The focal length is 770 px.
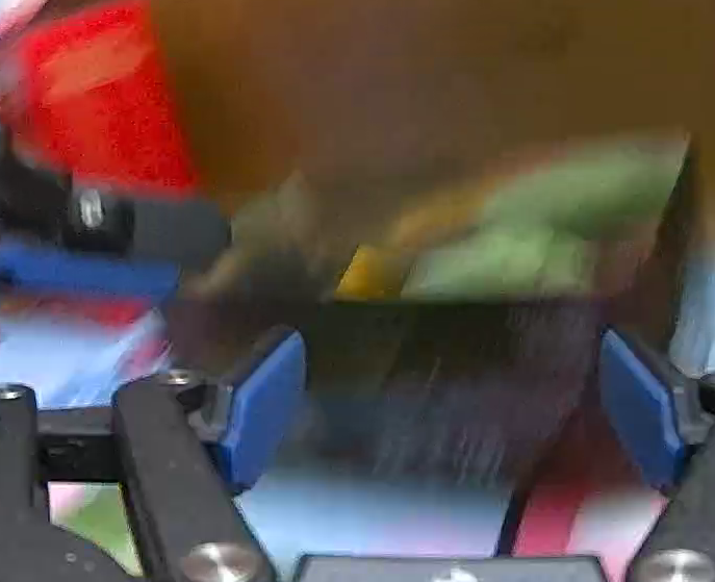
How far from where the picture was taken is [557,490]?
9.55 inches

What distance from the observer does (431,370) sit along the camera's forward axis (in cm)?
24.4

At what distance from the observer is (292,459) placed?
11.81 inches

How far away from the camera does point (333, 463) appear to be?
289mm

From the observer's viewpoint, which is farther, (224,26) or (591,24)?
(224,26)

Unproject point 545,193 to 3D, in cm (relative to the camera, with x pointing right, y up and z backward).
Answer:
(8.1, 4.2, -32.8)

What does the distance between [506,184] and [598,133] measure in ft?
0.316

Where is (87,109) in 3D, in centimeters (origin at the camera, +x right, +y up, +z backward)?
(-16.6, 10.4, -44.5)

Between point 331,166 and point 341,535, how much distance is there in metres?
0.290

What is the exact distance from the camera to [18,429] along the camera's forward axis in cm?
8.3

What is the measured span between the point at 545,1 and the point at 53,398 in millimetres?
342

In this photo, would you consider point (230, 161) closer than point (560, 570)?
No

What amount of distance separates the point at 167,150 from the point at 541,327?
1.123ft

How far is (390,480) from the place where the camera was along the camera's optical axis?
0.278 m

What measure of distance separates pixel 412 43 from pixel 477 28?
0.135 feet

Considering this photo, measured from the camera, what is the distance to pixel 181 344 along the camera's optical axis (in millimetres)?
302

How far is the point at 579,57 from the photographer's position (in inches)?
14.82

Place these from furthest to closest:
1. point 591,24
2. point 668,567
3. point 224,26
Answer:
1. point 224,26
2. point 591,24
3. point 668,567

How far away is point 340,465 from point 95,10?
12.65 inches

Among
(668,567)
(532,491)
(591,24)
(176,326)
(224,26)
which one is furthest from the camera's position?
(224,26)

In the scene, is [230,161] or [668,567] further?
[230,161]

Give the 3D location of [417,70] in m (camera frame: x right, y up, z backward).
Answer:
(0.033, 0.125, -0.428)

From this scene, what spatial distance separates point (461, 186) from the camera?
349 millimetres
